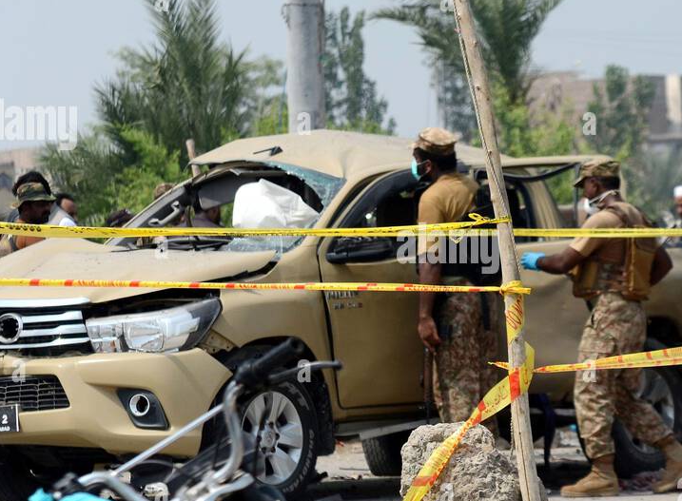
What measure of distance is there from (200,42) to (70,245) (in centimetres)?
1087

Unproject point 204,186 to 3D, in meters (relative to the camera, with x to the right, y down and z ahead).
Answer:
(-0.81, -0.38, 9.64)

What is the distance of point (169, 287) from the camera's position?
25.3 feet

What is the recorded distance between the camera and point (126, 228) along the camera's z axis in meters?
8.20

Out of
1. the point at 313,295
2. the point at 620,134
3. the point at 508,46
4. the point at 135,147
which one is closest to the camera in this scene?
the point at 313,295

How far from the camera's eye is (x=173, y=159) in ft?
60.0

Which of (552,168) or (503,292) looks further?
(552,168)

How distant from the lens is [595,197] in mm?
9207

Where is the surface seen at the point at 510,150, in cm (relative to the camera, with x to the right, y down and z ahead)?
(283, -168, 2680)

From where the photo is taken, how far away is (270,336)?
27.1 ft

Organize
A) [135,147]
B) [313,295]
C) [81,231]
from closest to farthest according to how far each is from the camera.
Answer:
[81,231], [313,295], [135,147]

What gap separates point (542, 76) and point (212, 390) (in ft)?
64.5

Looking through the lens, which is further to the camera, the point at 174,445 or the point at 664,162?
the point at 664,162

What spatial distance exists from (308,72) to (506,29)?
1408 centimetres

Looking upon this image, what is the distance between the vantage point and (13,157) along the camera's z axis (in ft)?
72.0

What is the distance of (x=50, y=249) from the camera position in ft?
29.1

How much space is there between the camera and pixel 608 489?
29.7 feet

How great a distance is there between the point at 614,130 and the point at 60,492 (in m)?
66.3

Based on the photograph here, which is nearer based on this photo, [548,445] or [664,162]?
[548,445]

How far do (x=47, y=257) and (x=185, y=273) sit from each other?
3.24ft

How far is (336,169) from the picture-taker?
29.4 ft

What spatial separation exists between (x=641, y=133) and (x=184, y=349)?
217 ft

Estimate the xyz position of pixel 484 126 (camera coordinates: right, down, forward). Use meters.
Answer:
(0.49, -0.42, 5.50)
